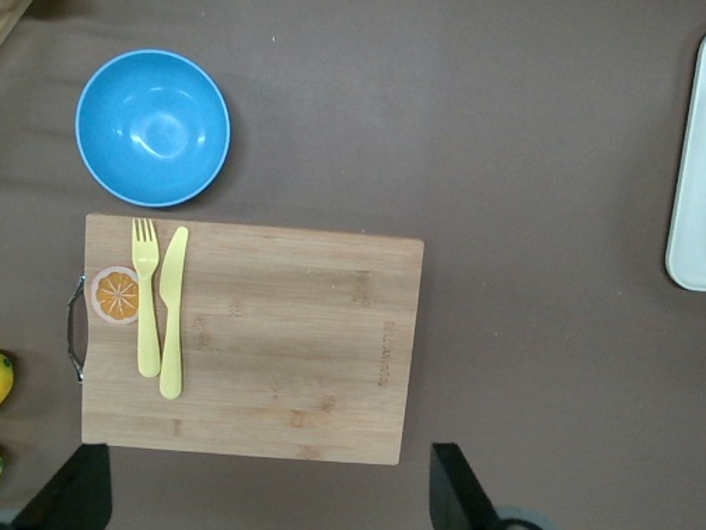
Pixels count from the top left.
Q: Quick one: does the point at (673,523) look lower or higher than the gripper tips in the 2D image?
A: lower
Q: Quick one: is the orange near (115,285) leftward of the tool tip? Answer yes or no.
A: yes
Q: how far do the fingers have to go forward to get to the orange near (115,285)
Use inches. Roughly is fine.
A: 14
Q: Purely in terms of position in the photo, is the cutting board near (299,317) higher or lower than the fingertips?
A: higher
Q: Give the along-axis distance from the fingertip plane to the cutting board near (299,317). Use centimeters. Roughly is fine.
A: 37
